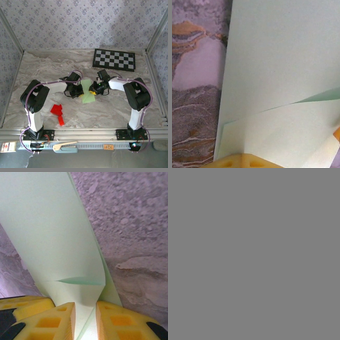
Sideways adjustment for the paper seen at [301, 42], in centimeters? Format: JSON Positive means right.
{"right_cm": 2.4}
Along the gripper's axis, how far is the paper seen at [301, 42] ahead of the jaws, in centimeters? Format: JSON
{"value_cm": 1.0}
